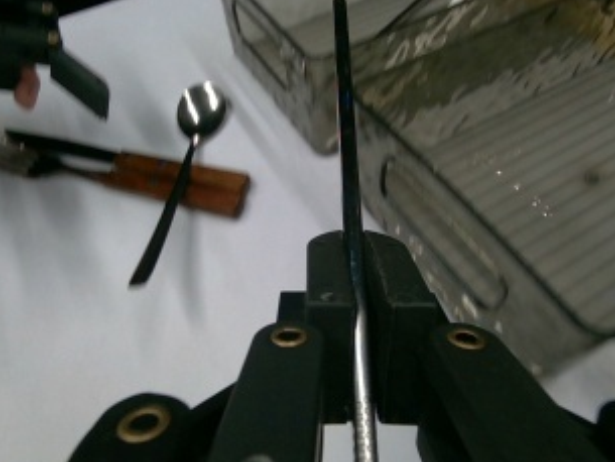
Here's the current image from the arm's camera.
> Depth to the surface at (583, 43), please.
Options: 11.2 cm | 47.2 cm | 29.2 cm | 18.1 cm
29.2 cm
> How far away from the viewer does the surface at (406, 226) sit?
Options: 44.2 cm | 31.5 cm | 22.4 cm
22.4 cm
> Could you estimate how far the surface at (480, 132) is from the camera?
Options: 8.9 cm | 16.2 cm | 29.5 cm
29.5 cm
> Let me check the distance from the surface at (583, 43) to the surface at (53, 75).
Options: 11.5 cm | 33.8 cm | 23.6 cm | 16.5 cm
33.8 cm
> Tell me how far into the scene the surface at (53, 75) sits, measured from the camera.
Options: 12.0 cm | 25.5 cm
25.5 cm
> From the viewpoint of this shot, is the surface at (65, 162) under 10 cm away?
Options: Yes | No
No
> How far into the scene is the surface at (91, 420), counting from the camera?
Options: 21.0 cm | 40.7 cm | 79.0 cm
21.0 cm
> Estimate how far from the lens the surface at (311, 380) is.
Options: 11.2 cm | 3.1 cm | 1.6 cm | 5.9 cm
5.9 cm
